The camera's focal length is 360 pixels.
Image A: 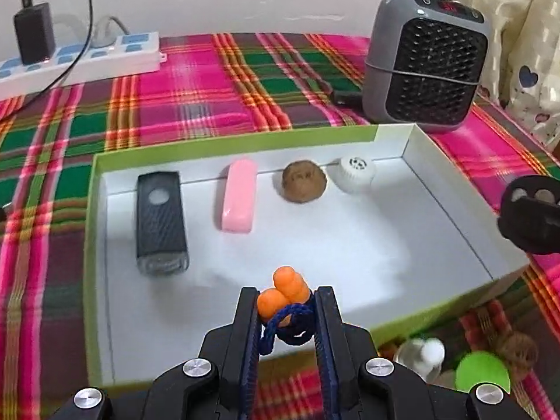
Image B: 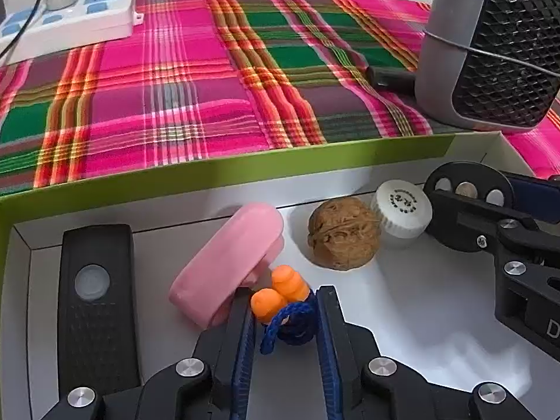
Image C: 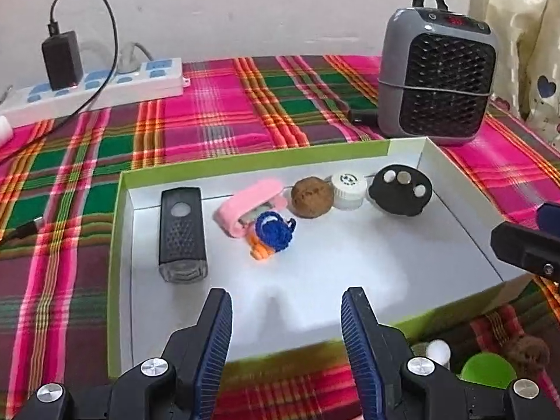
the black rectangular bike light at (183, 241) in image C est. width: 2.7 centimetres
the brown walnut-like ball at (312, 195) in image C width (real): 2.9 centimetres
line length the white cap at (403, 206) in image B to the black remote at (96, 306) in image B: 12.1 centimetres
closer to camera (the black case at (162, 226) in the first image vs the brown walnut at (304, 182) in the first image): The black case
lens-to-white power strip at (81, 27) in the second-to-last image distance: 22.7 centimetres
